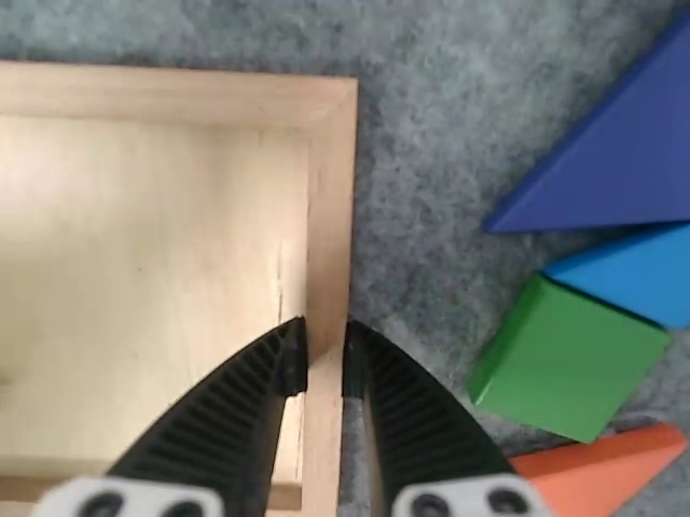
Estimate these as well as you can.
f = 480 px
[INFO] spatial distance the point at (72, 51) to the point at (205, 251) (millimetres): 51
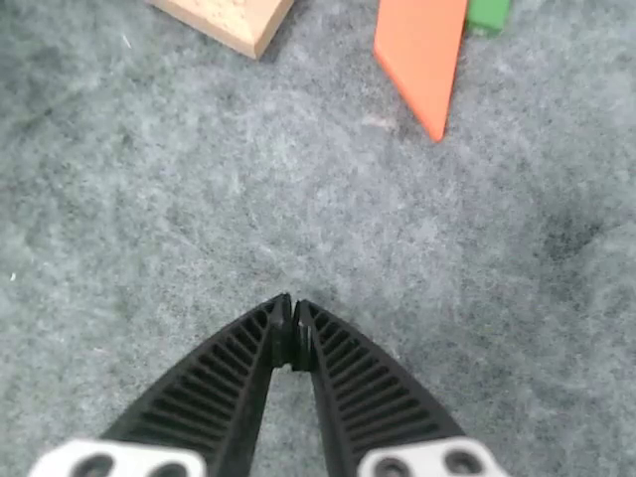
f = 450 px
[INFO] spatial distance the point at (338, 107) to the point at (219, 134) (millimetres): 43
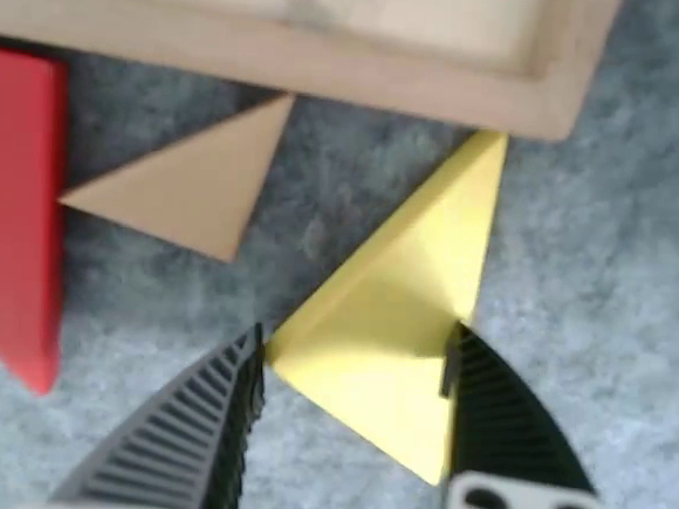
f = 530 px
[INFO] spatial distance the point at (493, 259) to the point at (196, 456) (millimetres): 83
